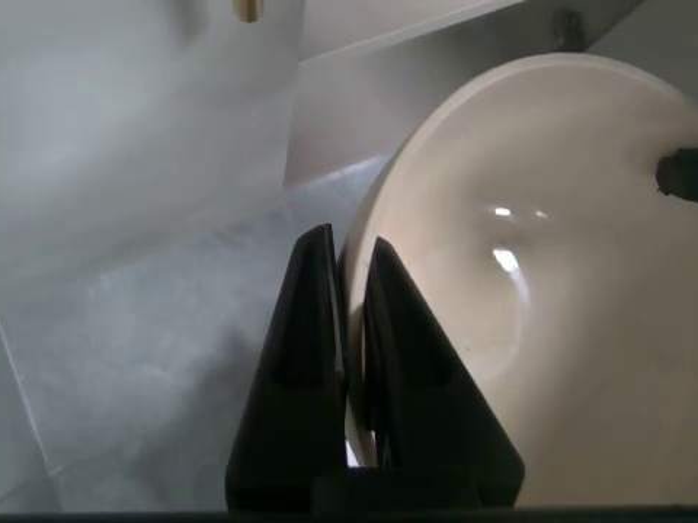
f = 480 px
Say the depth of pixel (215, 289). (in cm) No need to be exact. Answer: 69
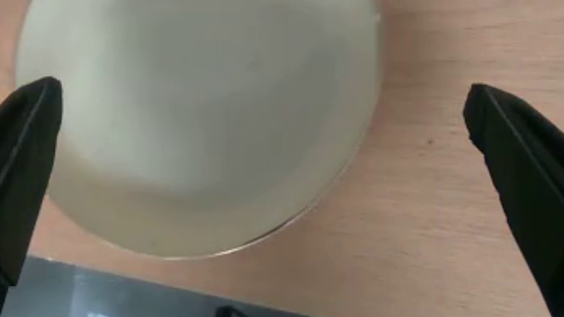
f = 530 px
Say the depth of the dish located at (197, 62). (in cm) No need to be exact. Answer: 22
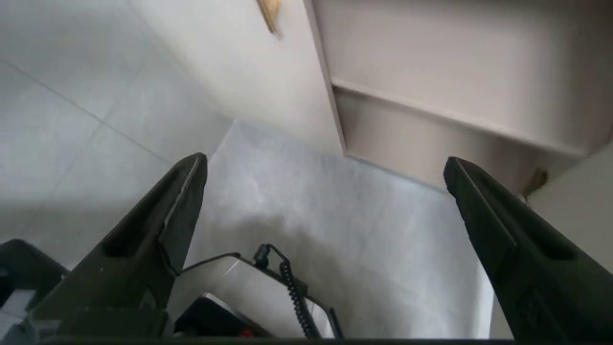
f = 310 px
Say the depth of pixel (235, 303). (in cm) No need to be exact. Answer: 75
